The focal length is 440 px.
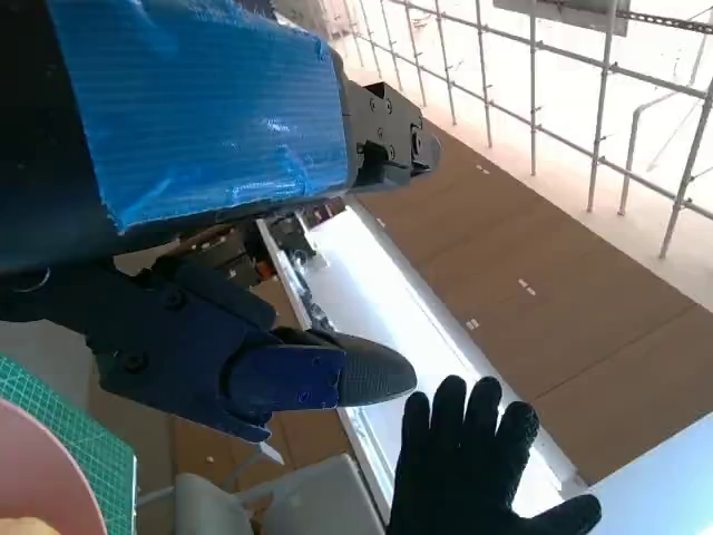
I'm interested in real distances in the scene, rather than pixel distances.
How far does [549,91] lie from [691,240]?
140.1 centimetres

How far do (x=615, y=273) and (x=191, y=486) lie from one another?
2179 mm

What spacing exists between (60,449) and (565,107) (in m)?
3.469

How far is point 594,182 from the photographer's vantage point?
2818 millimetres

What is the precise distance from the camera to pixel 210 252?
10.133ft

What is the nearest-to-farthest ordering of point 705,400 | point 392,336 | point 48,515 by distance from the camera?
point 48,515 < point 705,400 < point 392,336

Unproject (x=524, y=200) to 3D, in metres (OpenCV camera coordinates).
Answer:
(1.079, -0.449, 2.782)

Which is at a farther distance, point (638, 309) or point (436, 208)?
point (436, 208)

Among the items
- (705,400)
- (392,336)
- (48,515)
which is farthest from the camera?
(392,336)

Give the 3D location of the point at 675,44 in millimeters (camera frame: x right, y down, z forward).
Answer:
(1695, -1197, 2291)

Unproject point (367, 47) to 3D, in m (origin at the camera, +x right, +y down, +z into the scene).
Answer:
(0.136, -2.533, 4.939)

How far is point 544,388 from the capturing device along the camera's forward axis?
78.91 inches

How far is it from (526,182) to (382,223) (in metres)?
1.092

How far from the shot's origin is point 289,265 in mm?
3000

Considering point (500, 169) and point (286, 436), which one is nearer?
point (286, 436)

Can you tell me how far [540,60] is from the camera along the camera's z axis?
3094 millimetres

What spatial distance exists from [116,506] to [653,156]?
3.163 metres

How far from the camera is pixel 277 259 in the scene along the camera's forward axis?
2845 mm

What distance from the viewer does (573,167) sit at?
3063mm

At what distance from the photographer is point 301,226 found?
3.311m

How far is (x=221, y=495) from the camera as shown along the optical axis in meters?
1.337

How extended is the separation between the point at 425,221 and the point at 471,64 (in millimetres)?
1757

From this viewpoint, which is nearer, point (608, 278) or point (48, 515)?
point (48, 515)
